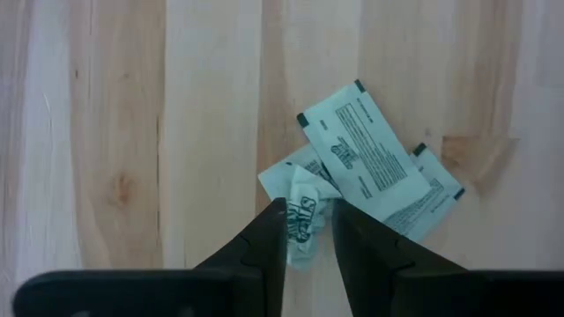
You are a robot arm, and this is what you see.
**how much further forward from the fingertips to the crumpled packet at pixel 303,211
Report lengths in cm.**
1.3 cm

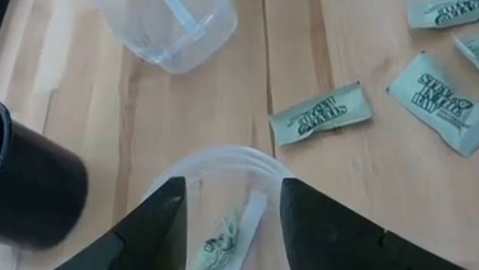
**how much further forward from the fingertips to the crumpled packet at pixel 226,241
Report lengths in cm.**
11.4 cm

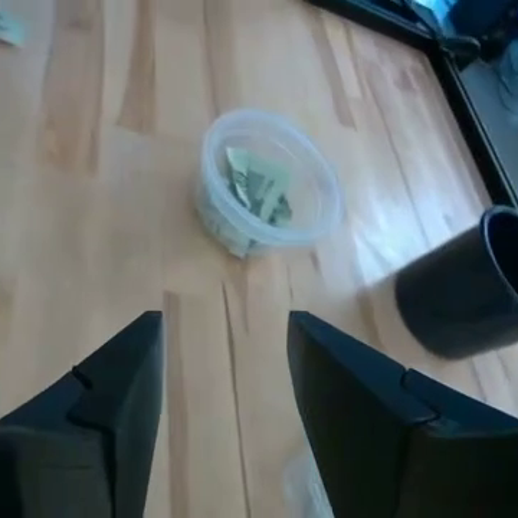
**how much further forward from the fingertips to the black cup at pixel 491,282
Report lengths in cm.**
18.7 cm

